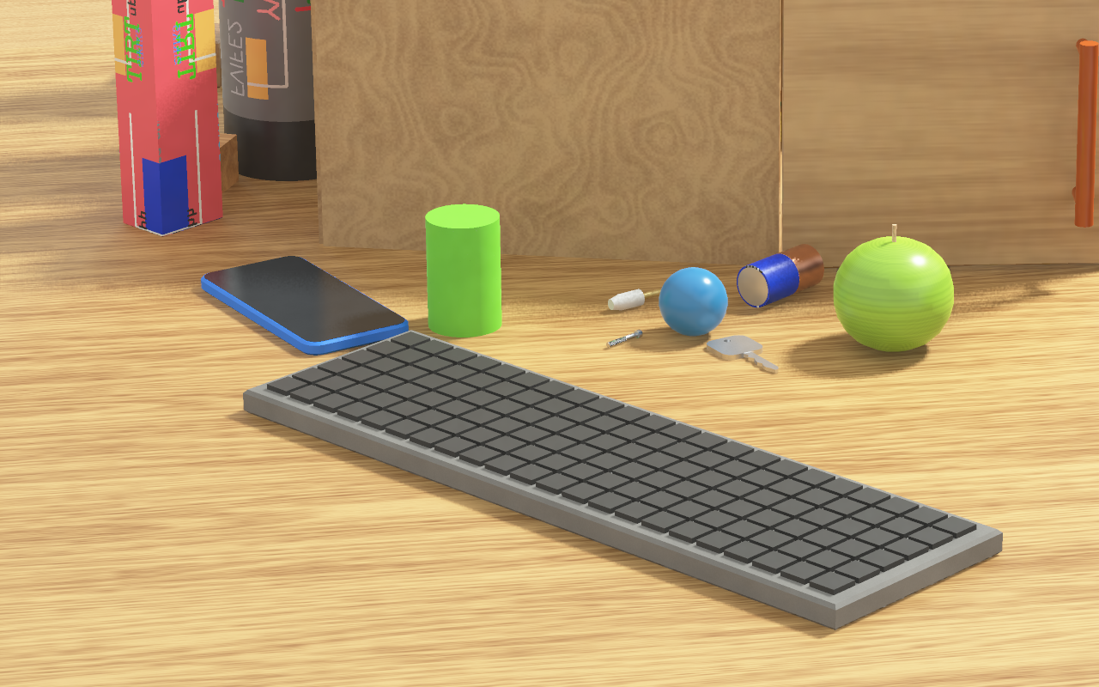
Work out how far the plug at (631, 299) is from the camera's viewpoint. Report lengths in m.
~2.60 m
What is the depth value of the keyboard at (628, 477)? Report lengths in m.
~2.32 m
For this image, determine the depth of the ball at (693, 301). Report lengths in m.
~2.53 m
